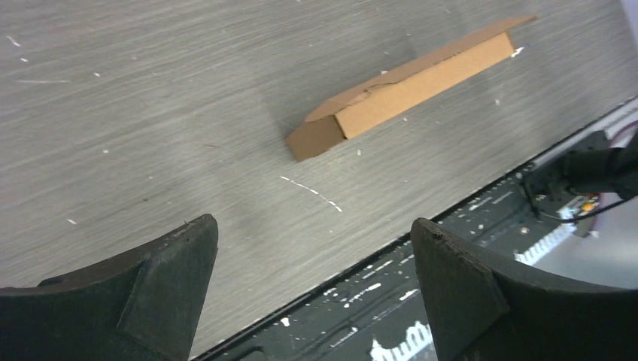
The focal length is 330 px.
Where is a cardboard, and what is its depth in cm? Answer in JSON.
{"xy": [371, 103], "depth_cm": 24.3}
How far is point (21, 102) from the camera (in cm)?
28.3
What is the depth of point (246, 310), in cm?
33.7
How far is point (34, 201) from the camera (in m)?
0.283
